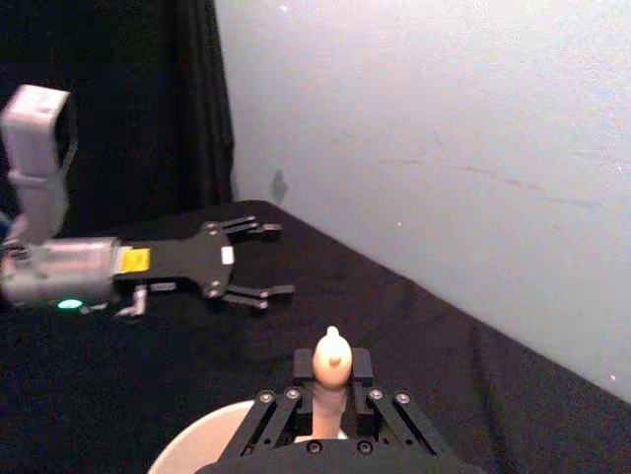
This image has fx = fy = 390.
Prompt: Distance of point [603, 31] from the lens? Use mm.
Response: 313mm

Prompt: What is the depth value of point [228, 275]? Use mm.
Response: 334mm

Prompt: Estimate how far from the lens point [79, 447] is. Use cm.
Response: 31.8cm

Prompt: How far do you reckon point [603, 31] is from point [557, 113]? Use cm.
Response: 6.8cm

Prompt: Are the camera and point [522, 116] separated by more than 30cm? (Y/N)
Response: Y

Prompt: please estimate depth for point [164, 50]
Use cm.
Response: 84.4cm

